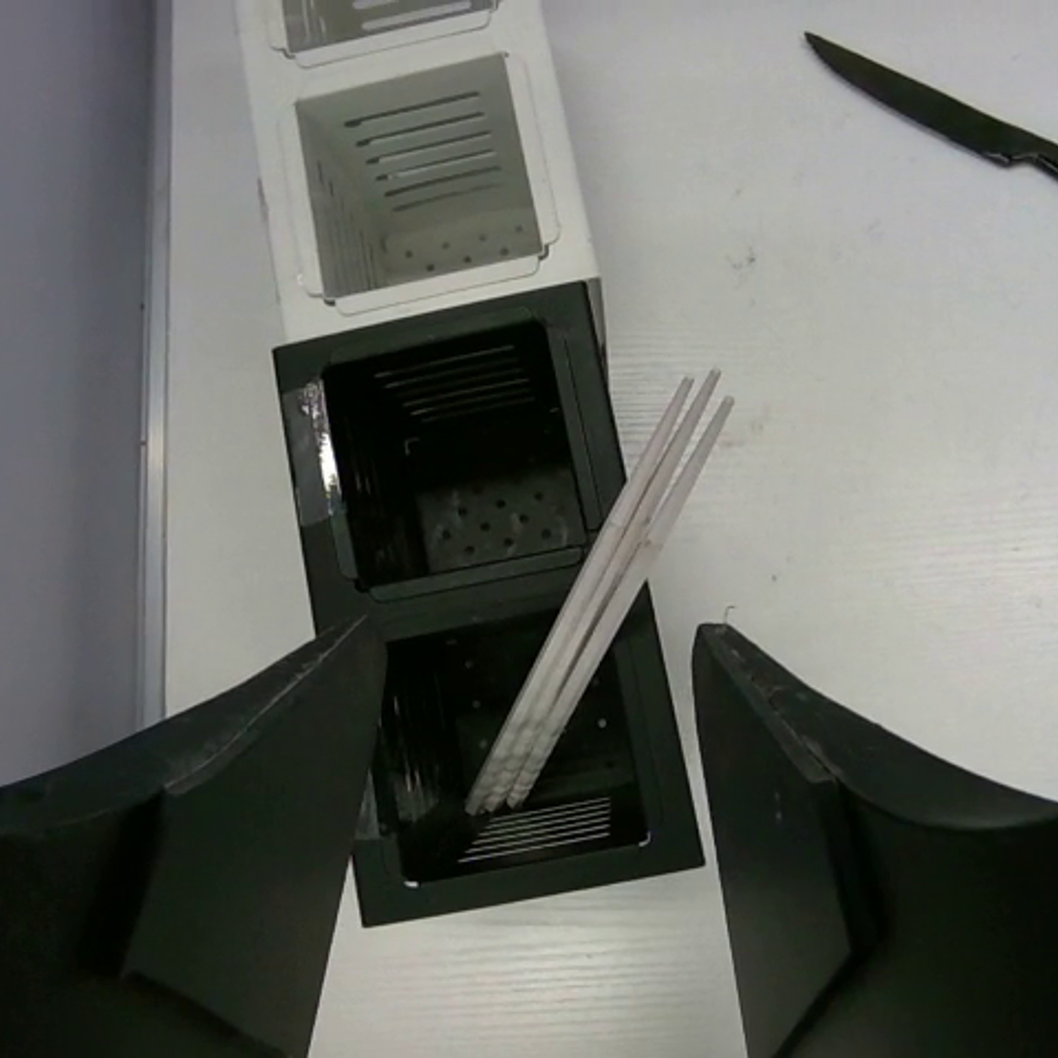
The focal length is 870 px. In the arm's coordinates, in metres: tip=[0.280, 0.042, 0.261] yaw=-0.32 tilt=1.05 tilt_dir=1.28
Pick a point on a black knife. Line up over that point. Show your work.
Black knife: at (975, 131)
Going straight down, the gripper lands at: (568, 661)
Error right in the image ≈ 0.189 m
Error up in the image ≈ 0.253 m
Image right, in the arm's axes = (cos(yaw), sin(yaw)) = (cos(-0.32), sin(-0.32)) = (0.949, -0.315)
Image up, in the arm's axes = (-sin(yaw), cos(yaw)) = (0.315, 0.949)
Move = error right × image right + error up × image up = 0.189 × (0.949, -0.315) + 0.253 × (0.315, 0.949) = (0.259, 0.181) m
Target = tip + move = (0.280, 0.042) + (0.259, 0.181) = (0.539, 0.223) m
Length of the move = √(0.259² + 0.181²) = 0.316 m
Lined up before the move (within 0.02 m)? 0.316 ≥ 0.02, so no
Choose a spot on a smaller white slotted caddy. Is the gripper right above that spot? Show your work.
Smaller white slotted caddy: at (422, 188)
Going straight down, the gripper lands at: (568, 661)
Error right in the image ≈ -0.065 m
Error up in the image ≈ 0.199 m
Image right, in the arm's axes = (cos(yaw), sin(yaw)) = (cos(-0.32), sin(-0.32)) = (0.949, -0.315)
Image up, in the arm's axes = (-sin(yaw), cos(yaw)) = (0.315, 0.949)
Move = error right × image right + error up × image up = -0.065 × (0.949, -0.315) + 0.199 × (0.315, 0.949) = (0.001, 0.209) m
Target = tip + move = (0.280, 0.042) + (0.001, 0.209) = (0.281, 0.251) m
Length of the move = √(0.001² + 0.209²) = 0.209 m
Lined up (within 0.02 m)? 0.209 ≥ 0.02, so no
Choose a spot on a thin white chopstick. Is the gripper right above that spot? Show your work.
Thin white chopstick: at (646, 556)
Going straight down, the gripper lands at: (568, 661)
Error right in the image ≈ 0.023 m
Error up in the image ≈ 0.026 m
Image right, in the arm's axes = (cos(yaw), sin(yaw)) = (cos(-0.32), sin(-0.32)) = (0.949, -0.315)
Image up, in the arm's axes = (-sin(yaw), cos(yaw)) = (0.315, 0.949)
Move = error right × image right + error up × image up = 0.023 × (0.949, -0.315) + 0.026 × (0.315, 0.949) = (0.030, 0.017) m
Target = tip + move = (0.280, 0.042) + (0.030, 0.017) = (0.310, 0.059) m
Length of the move = √(0.030² + 0.017²) = 0.034 m
Lined up (within 0.02 m)? 0.034 ≥ 0.02, so no
